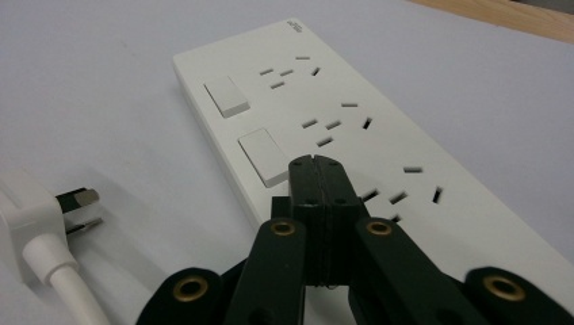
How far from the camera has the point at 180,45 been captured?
0.710 ft

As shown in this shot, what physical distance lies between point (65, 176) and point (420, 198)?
16.9 centimetres

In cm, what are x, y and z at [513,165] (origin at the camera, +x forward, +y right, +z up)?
(15.0, 11.7, -0.2)

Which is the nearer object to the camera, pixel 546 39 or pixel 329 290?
pixel 329 290

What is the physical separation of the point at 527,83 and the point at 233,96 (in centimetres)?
18.5

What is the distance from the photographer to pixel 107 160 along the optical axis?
15.6 cm

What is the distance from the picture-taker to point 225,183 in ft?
0.483

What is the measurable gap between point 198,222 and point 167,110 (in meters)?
0.079

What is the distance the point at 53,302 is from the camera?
0.379 feet

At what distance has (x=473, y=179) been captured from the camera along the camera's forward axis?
0.118m

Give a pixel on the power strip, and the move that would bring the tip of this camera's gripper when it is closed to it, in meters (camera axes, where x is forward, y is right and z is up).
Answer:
[339, 129], offset (0.021, 0.015, 0.021)

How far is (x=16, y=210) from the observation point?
100 mm

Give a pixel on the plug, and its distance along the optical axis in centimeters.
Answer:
(42, 225), 10.4 centimeters

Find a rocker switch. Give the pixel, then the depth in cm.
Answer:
(267, 159), 12.4 cm

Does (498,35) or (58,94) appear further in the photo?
(498,35)

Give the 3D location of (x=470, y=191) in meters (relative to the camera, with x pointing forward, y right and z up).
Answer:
(0.114, 0.072, -0.012)

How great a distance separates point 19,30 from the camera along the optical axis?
9.14 inches

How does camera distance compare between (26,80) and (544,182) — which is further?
(26,80)

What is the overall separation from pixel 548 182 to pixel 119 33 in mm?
295

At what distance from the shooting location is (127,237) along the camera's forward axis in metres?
0.131
